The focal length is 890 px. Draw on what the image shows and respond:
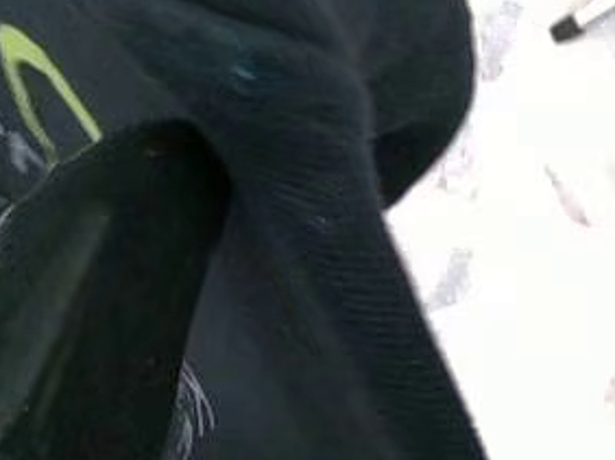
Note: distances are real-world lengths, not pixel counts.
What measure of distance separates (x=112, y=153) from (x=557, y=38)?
1.03m

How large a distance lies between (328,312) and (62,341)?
0.03 metres

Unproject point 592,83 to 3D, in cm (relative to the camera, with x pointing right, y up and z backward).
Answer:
(34.2, 17.5, -102.0)

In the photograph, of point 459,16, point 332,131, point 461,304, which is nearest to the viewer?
point 332,131

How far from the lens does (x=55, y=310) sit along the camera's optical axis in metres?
0.07

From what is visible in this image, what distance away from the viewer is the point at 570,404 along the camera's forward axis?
910 millimetres

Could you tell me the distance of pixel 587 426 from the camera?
907 millimetres

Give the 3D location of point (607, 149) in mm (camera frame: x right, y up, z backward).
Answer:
(351, 94, -999)

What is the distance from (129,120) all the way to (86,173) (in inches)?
1.16

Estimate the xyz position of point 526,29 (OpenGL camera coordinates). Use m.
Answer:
(0.263, 0.241, -1.022)

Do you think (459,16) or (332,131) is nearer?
(332,131)

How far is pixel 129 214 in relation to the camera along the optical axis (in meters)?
0.07

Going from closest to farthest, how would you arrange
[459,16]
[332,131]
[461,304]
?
[332,131]
[459,16]
[461,304]

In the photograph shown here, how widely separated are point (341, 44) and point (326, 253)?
0.02 metres

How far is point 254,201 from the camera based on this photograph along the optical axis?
0.09 metres

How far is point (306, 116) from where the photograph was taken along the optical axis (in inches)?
3.13

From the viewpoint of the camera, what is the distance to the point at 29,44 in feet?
0.43

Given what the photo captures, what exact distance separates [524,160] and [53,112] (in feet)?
2.88

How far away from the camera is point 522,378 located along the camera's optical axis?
0.91 meters

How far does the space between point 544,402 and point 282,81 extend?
0.88m

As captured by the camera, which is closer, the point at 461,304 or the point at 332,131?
the point at 332,131

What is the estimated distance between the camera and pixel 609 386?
0.92 meters
